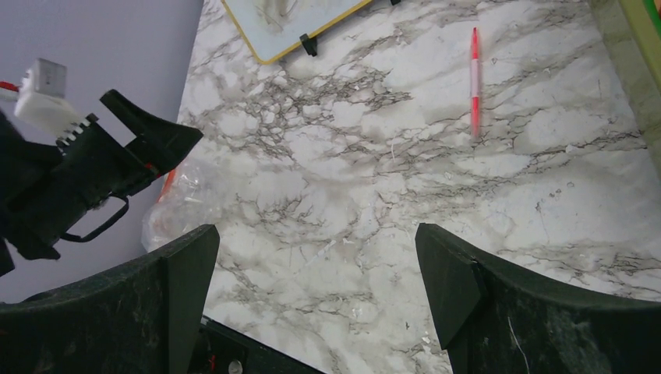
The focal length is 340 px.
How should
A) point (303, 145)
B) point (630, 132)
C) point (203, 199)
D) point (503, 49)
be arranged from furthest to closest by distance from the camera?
point (203, 199), point (303, 145), point (503, 49), point (630, 132)

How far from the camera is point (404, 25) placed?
1.542ft

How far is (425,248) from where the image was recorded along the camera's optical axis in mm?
137

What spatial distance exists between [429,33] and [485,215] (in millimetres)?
251

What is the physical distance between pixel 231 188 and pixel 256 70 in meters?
0.226

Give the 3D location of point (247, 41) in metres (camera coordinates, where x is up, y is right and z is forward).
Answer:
(0.249, -0.144, 0.567)

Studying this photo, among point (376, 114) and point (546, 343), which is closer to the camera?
point (546, 343)

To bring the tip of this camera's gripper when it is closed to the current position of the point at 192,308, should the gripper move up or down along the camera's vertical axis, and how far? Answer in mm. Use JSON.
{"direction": "down", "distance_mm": 24}

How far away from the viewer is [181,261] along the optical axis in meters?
0.111

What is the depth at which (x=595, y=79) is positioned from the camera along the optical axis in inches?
13.21

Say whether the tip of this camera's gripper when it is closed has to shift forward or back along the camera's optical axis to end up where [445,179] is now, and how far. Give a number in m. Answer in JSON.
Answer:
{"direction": "forward", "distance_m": 0.252}

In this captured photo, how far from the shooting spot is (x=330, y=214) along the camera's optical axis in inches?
18.93

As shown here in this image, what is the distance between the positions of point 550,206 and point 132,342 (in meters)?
0.371

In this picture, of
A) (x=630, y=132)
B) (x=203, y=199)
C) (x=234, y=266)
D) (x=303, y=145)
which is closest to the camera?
(x=630, y=132)

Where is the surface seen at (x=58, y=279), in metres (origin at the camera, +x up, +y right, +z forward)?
(-0.170, -0.517, 0.630)

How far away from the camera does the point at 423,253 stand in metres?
0.141

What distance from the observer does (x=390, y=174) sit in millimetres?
441

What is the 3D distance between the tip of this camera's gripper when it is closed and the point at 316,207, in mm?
349

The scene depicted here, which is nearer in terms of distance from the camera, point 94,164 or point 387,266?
point 94,164

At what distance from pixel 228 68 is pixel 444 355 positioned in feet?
2.039

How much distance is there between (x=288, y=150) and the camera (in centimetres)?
54.8

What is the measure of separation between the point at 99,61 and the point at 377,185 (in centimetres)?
61.0

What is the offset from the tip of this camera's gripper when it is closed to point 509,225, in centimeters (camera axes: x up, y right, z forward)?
(-2.0, 19.3, 20.6)

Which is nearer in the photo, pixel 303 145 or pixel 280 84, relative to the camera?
pixel 303 145

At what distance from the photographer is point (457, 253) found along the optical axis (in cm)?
10.6

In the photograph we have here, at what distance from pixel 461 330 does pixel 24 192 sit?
0.367 m

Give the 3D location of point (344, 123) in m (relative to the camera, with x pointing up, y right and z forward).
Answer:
(0.097, 0.017, 0.496)
